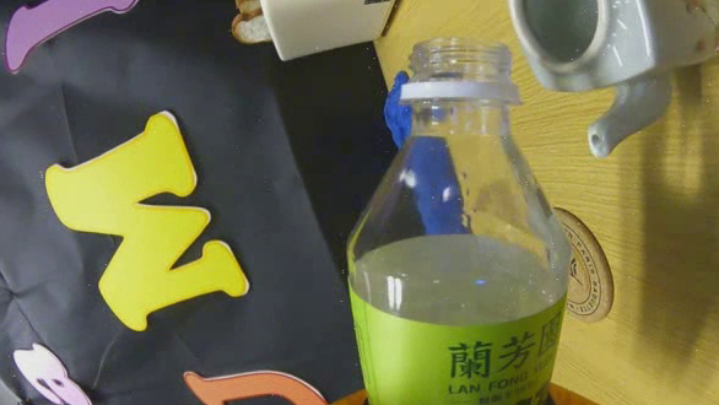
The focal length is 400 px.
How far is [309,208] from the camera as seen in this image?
593 mm

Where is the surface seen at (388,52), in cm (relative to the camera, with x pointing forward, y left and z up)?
(56.2, -3.4, 26.4)

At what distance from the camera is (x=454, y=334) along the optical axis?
80mm

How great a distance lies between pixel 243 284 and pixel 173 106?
33.9 cm

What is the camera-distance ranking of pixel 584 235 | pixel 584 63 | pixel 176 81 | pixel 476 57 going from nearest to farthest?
pixel 476 57
pixel 584 63
pixel 584 235
pixel 176 81

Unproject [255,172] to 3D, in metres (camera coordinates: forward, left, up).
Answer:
(0.580, 0.160, 0.053)

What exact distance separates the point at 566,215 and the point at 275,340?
532mm

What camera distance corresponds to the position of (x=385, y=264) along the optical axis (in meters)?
0.09

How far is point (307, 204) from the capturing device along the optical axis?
59.2 centimetres

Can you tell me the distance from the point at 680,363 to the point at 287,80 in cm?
61.1

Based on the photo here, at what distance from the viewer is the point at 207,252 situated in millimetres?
595

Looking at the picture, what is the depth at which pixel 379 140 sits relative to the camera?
593 mm

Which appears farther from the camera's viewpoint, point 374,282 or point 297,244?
point 297,244

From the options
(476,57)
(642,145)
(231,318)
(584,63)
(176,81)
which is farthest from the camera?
(231,318)

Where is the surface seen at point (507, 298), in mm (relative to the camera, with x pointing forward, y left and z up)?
(80, -33, -25)

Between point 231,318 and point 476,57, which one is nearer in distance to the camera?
point 476,57

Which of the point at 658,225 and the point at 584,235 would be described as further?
the point at 584,235

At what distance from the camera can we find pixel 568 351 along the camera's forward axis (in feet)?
1.13

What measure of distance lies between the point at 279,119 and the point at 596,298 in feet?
1.63

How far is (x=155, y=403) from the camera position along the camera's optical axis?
644 mm

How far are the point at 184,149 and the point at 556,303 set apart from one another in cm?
59.4

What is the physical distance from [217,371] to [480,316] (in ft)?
2.31

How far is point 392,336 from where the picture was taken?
0.09m
